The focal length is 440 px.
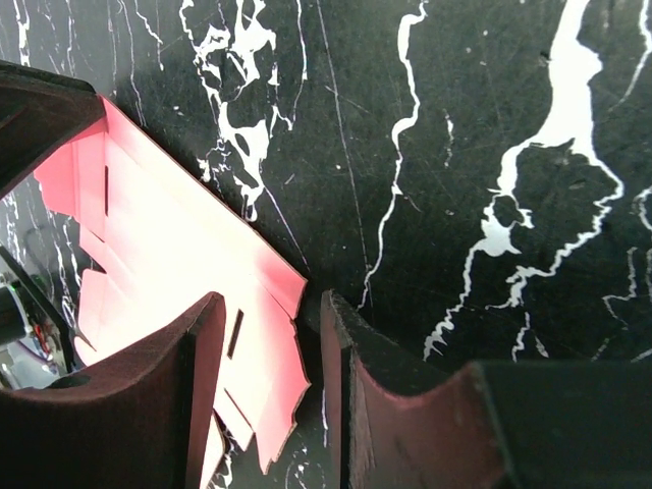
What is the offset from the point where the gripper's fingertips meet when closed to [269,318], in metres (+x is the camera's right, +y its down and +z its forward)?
(-0.004, 0.011, 0.028)

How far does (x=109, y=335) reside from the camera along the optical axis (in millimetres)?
318

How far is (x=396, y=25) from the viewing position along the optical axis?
11.0 centimetres

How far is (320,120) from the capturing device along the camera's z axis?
5.25 inches

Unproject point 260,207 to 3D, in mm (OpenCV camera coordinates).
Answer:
(-25, -14, 164)

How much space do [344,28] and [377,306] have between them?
81 millimetres

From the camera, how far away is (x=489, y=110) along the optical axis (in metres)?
0.10

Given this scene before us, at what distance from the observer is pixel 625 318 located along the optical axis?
0.10 m

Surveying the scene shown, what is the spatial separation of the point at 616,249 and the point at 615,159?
0.060 feet

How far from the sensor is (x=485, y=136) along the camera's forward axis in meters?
0.10

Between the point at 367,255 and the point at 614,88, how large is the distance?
2.88 inches

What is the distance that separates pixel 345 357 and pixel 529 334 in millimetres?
50

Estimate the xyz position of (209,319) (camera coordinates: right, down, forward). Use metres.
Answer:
(-0.032, 0.021, 0.119)

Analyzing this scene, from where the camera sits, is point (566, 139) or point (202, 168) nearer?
point (566, 139)

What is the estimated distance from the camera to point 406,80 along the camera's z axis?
0.11 m

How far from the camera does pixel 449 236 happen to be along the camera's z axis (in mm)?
117

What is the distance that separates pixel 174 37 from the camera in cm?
16.7

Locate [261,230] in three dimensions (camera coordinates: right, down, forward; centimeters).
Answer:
(-2.5, -0.5, 16.7)

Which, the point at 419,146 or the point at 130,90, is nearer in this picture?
the point at 419,146

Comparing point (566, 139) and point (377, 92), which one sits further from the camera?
point (377, 92)

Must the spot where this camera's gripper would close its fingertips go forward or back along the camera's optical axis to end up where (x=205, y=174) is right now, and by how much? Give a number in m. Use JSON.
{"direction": "forward", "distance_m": 0.033}

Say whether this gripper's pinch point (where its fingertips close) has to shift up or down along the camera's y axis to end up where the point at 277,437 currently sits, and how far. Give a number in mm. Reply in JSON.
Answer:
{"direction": "down", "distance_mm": 67}

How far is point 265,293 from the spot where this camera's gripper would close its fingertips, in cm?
2.6

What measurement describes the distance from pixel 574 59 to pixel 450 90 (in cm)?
2.5

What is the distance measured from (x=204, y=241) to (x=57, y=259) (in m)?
0.24

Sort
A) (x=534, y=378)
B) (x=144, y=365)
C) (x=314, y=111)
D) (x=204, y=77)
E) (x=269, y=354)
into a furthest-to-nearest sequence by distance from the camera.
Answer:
(x=269, y=354)
(x=204, y=77)
(x=314, y=111)
(x=144, y=365)
(x=534, y=378)

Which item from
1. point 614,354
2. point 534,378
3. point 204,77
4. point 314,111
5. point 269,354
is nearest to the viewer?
point 534,378
